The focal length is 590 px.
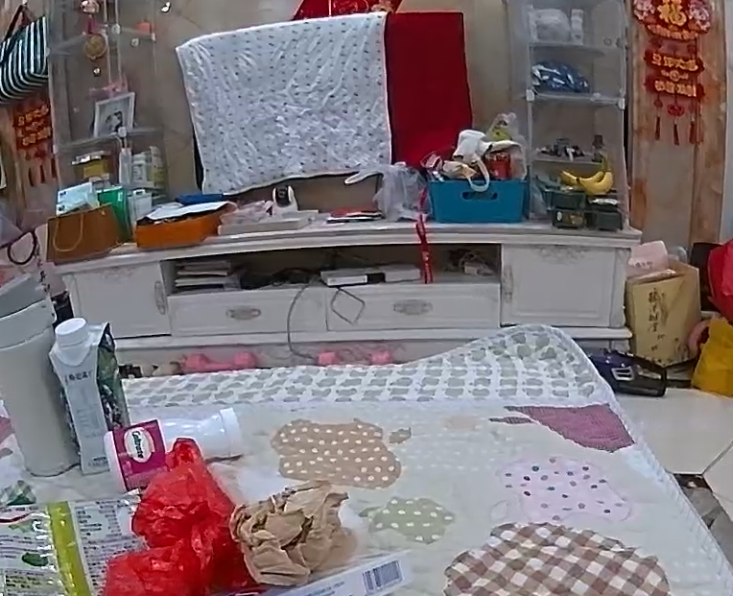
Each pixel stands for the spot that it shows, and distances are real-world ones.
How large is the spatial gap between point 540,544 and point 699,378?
1.685 meters

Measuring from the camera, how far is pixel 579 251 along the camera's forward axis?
173.4 cm

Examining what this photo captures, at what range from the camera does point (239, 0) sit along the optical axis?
6.791 feet

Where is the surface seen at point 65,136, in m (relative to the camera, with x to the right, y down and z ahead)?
(-1.166, -0.714, 2.096)

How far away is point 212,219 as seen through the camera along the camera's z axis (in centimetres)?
185.9

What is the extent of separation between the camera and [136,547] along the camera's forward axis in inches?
10.19

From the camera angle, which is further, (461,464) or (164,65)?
(164,65)

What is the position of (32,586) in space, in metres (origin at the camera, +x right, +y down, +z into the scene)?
(-0.150, 0.115, 0.207)

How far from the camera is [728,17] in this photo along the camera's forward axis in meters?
1.766

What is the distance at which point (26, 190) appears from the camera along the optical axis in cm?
221.5

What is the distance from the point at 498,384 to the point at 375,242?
4.190 feet

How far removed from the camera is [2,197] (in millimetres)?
2163

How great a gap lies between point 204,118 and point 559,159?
1256mm

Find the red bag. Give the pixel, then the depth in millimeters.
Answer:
(171, 542), 239 millimeters

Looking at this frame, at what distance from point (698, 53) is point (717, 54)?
0.261 ft

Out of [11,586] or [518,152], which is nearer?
[11,586]

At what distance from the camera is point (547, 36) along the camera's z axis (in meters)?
1.752

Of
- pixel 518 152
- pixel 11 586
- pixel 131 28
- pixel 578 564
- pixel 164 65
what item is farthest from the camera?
pixel 164 65
